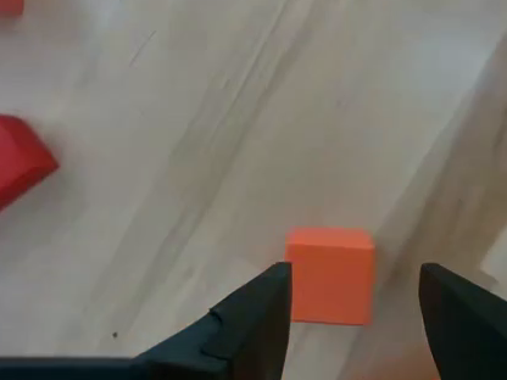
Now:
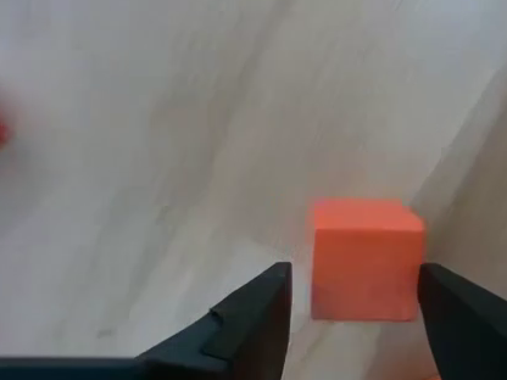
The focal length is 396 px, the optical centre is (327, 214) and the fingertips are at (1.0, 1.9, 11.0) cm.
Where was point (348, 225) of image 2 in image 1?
[317, 242]
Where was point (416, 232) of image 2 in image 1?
[371, 250]
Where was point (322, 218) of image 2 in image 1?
[298, 236]
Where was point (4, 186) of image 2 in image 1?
[47, 207]
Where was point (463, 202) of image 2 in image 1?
[419, 236]
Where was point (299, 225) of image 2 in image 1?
[277, 247]
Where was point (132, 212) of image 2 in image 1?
[145, 232]
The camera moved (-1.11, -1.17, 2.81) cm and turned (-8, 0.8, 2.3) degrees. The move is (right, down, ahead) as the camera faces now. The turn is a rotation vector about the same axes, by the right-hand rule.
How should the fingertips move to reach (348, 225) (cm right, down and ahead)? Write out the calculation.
Same point in image 1: (317, 242)
Lens distortion: small
Corrected for the turn = (317, 242) rotated by (8, -0.8, -2.3) degrees = (311, 187)
Shift in y = 187 − 225 = -38 px
Pixels from centre = 187 − 214 = -27 px
Depth = (focal length × move down − pixels from centre × move ahead) / shift = (396 × (-1.17) − (-27) × 2.81) / (-38) = (-463.32 − (-75.87)) / (-38) = -387.45 / (-38) = 10.2 cm
Right of the camera = (x − centre x) × depth / focal length = (348 − 327) × 10.2 / 396 = 0.5 cm
Down from the camera = (y − centre y) × depth / focal length = (225 − 214) × 10.2 / 396 = 0.3 cm
From the fingertips = (right, down, depth) − fingertips = (0.5, 0.3, 10.2) − (1.0, 1.9, 11.0) = (-0.5, -1.6, -0.8) cm
Between the fingers? maybe
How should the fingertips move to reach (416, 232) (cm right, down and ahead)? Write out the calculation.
Same point in image 1: (371, 250)
Lens distortion: small
Corrected for the turn = (371, 250) rotated by (8, -0.8, -2.3) degrees = (366, 193)
Shift in x = 366 − 416 = -50 px
Pixels from centre = 366 − 327 = 39 px
Depth = (focal length × move right − pixels from centre × move ahead) / shift = (396 × (-1.11) − 39 × 2.81) / (-50) = (-439.56 − 109.59) / (-50) = -549.15 / (-50) = 11.0 cm
Right of the camera = (x − centre x) × depth / focal length = (416 − 327) × 11.0 / 396 = 2.5 cm
Down from the camera = (y − centre y) × depth / focal length = (232 − 214) × 11.0 / 396 = 0.5 cm
From the fingertips = (right, down, depth) − fingertips = (2.5, 0.5, 11.0) − (1.0, 1.9, 11.0) = (1.5, -1.4, 0.0) cm
Between the fingers? maybe
